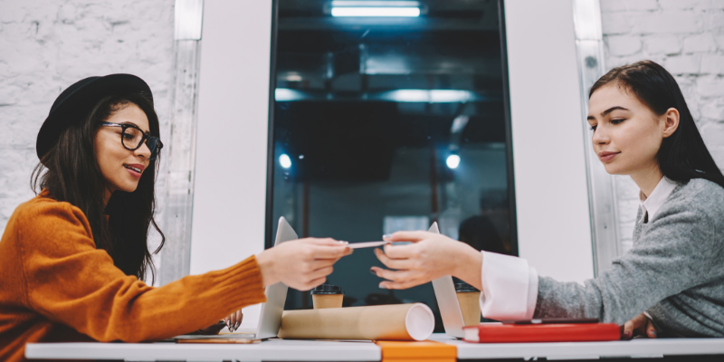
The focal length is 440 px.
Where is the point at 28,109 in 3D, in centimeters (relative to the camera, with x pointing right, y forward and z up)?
(-154, 204, 33)

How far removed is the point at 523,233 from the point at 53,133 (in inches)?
68.0

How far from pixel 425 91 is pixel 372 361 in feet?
5.04

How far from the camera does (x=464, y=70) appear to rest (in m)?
2.06

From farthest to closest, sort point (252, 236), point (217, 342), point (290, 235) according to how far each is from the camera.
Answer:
point (252, 236) → point (290, 235) → point (217, 342)

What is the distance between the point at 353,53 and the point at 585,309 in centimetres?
157

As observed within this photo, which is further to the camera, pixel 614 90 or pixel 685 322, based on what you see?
pixel 614 90

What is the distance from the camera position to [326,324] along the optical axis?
967mm

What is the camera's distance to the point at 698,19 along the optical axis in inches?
82.7

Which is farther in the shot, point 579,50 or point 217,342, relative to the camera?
point 579,50

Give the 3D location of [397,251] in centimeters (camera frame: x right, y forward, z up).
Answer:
(7, 85, -13)

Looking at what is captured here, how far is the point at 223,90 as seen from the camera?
2025mm

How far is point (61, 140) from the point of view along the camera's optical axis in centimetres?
106

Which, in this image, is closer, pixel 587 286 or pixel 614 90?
pixel 587 286

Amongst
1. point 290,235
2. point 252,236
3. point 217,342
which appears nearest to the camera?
point 217,342

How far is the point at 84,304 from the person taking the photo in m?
0.77

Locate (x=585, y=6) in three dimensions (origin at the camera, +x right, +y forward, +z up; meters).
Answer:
(1.05, 2.08, 0.82)

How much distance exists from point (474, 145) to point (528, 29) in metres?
0.62

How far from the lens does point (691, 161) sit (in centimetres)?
105

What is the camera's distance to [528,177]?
1973 millimetres

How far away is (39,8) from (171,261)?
140cm

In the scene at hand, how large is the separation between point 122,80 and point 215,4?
109cm

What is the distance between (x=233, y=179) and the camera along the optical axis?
1.97 metres
